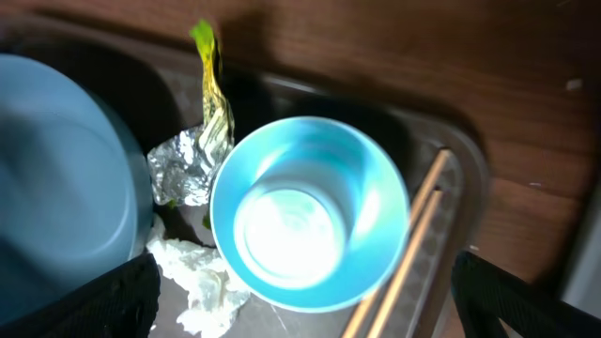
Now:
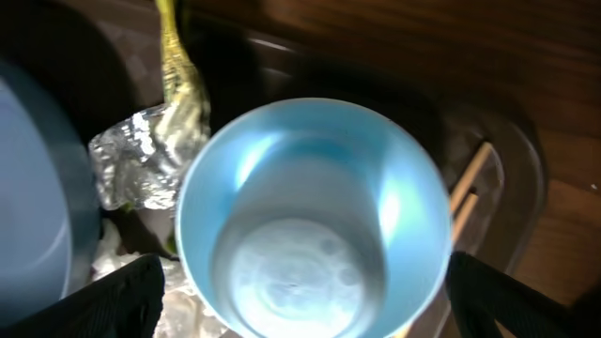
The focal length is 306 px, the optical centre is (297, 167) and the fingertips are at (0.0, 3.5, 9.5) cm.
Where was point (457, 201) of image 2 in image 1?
[424, 196]
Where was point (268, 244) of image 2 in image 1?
[272, 206]
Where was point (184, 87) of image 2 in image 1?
[218, 111]
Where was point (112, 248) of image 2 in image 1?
[160, 233]
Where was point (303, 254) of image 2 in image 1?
[293, 210]
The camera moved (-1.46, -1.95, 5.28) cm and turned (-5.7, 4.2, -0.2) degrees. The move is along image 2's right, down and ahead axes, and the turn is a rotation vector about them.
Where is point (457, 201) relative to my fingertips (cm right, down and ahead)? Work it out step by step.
Match in image 1: (424, 196)
Lens distortion: small
Corrected for the turn = (424, 196) rotated by (5.7, -4.2, 0.2) degrees = (398, 165)
Parallax in x = 398 - 457 = -59 px
Pixels from centre = 398 - 297 = 101 px
Depth = (focal length * move right - pixels from centre * move ahead) / parallax = (306 * (-1.46) - 101 * 5.28) / (-59) = (-446.76 - 533.28) / (-59) = -980.04 / (-59) = 16.6 cm
Right of the camera = (x - centre x) * depth / focal length = (457 - 297) * 16.6 / 306 = 8.7 cm
Down from the camera = (y - centre y) * depth / focal length = (201 - 167) * 16.6 / 306 = 1.8 cm
Offset = (right, down, depth) - fingertips = (8.7, 1.8, 16.6) - (0.0, 3.5, 9.5) = (8.7, -1.7, 7.1) cm
Between the fingers? no
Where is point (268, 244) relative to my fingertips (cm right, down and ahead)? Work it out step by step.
Match in image 1: (272, 206)
Lens distortion: small
Corrected for the turn = (272, 206) rotated by (5.7, -4.2, 0.2) degrees = (249, 175)
Parallax in y = 175 - 244 = -69 px
Pixels from centre = 175 - 167 = 8 px
Depth = (focal length * move down - pixels from centre * move ahead) / parallax = (306 * (-1.95) - 8 * 5.28) / (-69) = (-596.7 - 42.24) / (-69) = -638.94 / (-69) = 9.3 cm
Right of the camera = (x - centre x) * depth / focal length = (268 - 297) * 9.3 / 306 = -0.9 cm
Down from the camera = (y - centre y) * depth / focal length = (244 - 167) * 9.3 / 306 = 2.3 cm
Offset = (right, down, depth) - fingertips = (-0.9, 2.3, 9.3) - (0.0, 3.5, 9.5) = (-0.9, -1.2, -0.2) cm
Between the fingers? maybe
